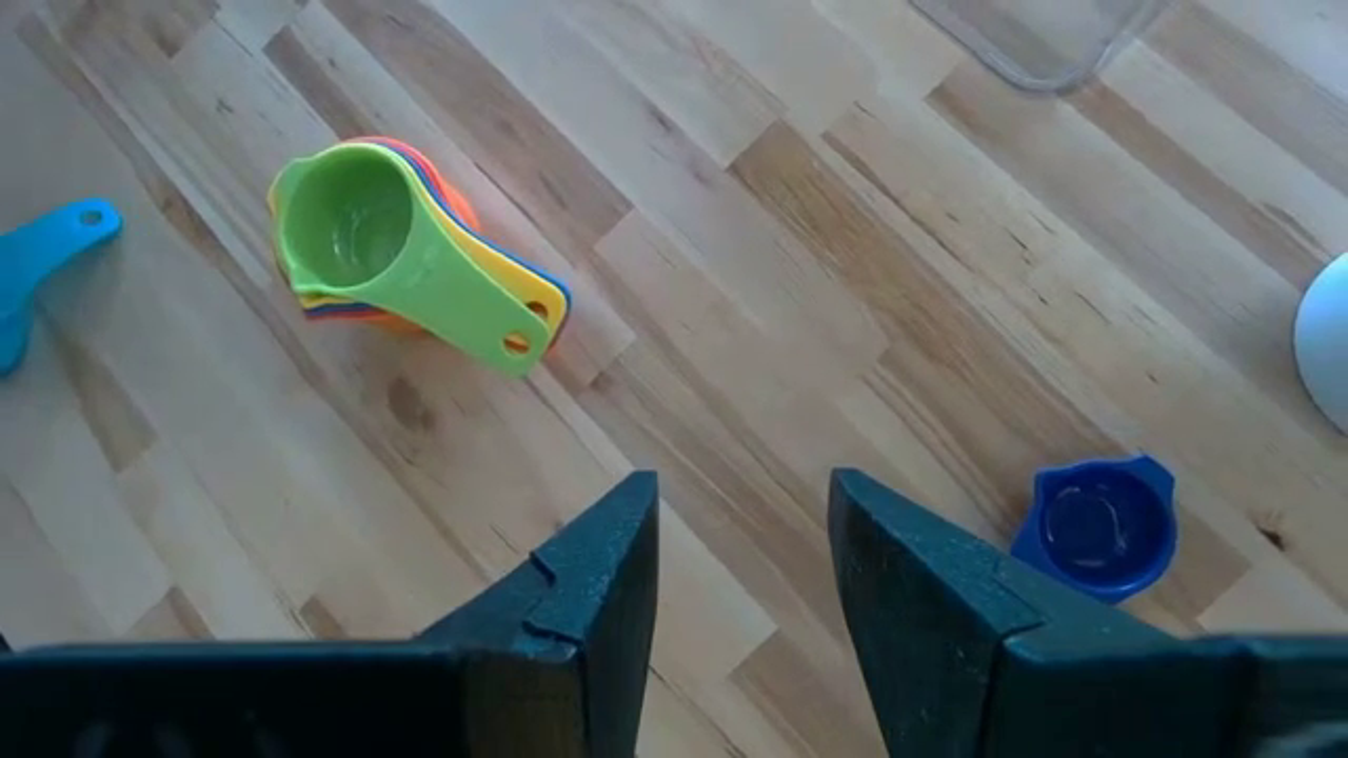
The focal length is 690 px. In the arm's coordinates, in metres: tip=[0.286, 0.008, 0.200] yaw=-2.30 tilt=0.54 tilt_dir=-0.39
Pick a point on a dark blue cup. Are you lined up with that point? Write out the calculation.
Dark blue cup: at (1100, 523)
Going straight down, the gripper lands at: (798, 486)
Error right in the picture: about 0.127 m
Error up in the picture: about -0.016 m
Picture right, in the arm's axes = (cos(yaw), sin(yaw)) = (cos(-2.30), sin(-2.30)) = (-0.666, -0.746)
Picture up, in the arm's axes = (-sin(yaw), cos(yaw)) = (0.746, -0.666)
Move = error right * picture right + error up * picture up = 0.127 * (-0.666, -0.746) + (-0.016) * (0.746, -0.666) = (-0.097, -0.084) m
Goal = tip + move = (0.286, 0.008) + (-0.097, -0.084) = (0.189, -0.076) m
Distance to move = sqrt((-0.097)^2 + (-0.084)^2) = 0.128 m
Lined up (within 0.02 m)? 0.128 >= 0.02, so no
